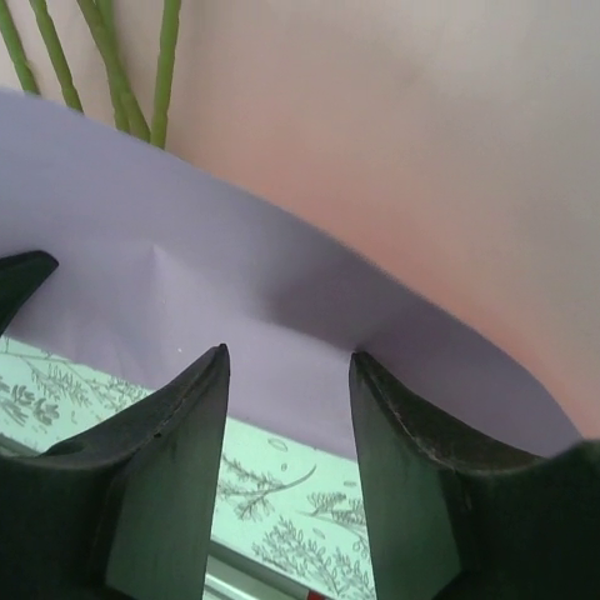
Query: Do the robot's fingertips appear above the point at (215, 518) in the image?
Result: yes
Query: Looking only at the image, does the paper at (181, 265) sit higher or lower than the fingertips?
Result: higher
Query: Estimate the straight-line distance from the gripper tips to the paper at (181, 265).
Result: about 6.5 centimeters
